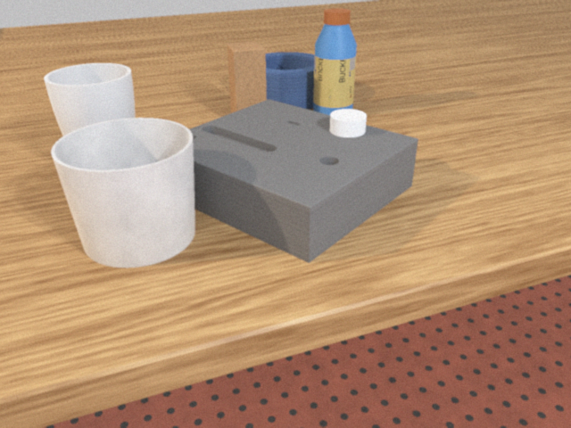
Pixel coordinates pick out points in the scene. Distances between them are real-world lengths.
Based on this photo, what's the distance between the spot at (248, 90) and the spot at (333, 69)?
10.1 cm
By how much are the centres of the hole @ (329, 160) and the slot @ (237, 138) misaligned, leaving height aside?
9.1 cm
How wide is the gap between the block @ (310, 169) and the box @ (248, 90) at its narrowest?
4.4 cm
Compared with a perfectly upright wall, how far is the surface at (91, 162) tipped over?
4°
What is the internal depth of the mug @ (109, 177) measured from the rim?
7.6 cm
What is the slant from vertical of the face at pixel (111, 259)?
4°
